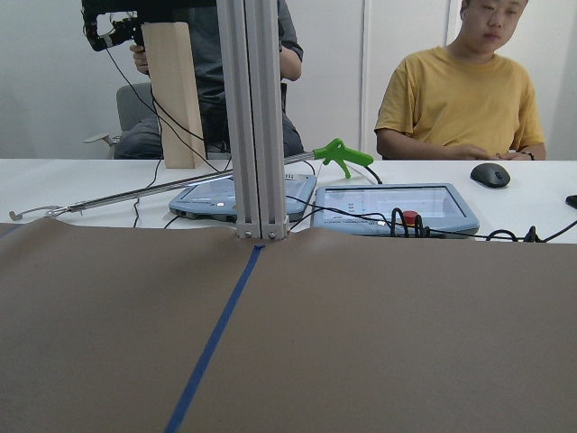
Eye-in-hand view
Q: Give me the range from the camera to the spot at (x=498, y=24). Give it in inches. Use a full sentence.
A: Seen from the camera, the spot at (x=498, y=24) lies at a depth of 49.1in.
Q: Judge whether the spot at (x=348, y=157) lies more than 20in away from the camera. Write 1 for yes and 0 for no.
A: 1
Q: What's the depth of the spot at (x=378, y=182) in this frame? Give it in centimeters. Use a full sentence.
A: From the viewpoint of this photo, the spot at (x=378, y=182) is 102.4cm away.
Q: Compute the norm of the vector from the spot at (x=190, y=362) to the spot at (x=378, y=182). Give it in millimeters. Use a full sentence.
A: The vector from the spot at (x=190, y=362) to the spot at (x=378, y=182) has a length of 755mm.
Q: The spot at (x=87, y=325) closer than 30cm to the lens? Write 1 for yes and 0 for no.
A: 0
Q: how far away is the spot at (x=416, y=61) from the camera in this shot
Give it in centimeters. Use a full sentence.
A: The spot at (x=416, y=61) appears at a camera distance of 143.9cm.
